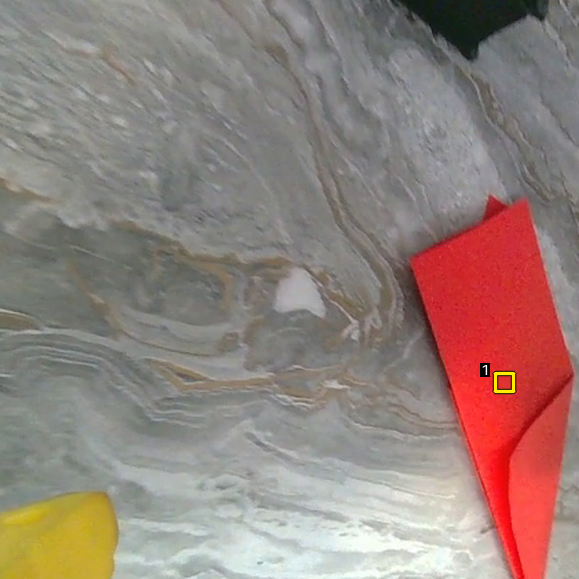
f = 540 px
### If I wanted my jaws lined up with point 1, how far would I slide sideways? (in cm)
right 7.4 cm

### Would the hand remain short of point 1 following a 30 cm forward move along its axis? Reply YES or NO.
NO

